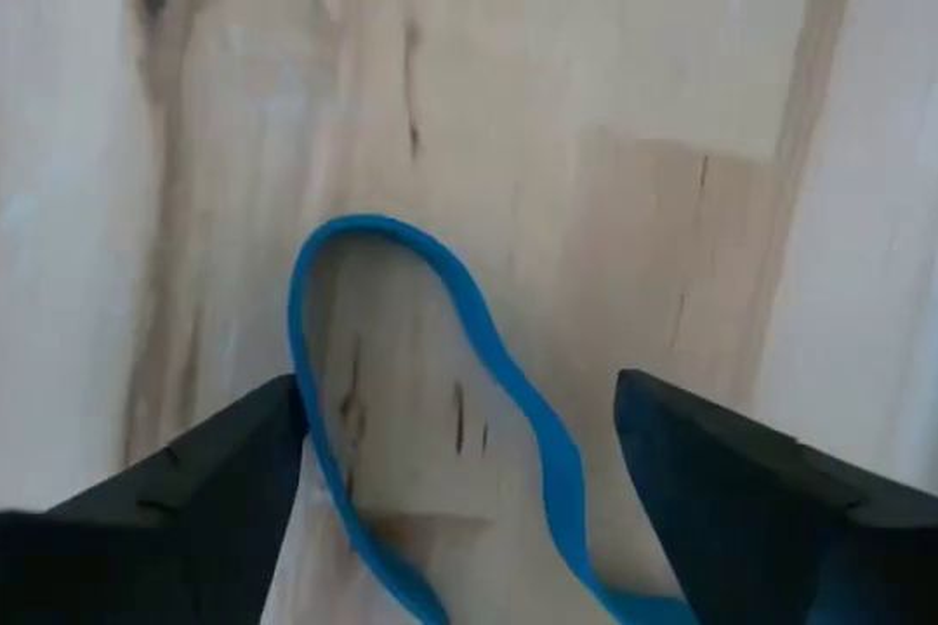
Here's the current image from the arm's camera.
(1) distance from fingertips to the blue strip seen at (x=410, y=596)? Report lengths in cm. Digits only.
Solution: 4.2
